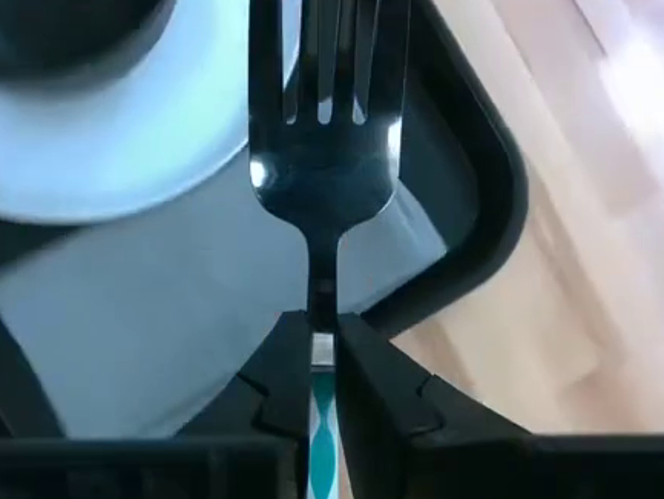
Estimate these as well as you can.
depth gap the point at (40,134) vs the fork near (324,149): 16 cm
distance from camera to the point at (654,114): 35 cm
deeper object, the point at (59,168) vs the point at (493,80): The point at (493,80)
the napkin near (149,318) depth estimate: 27 cm
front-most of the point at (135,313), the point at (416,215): The point at (135,313)
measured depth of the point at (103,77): 28 cm
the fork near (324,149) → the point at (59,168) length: 22 cm
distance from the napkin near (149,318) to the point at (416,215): 17 cm
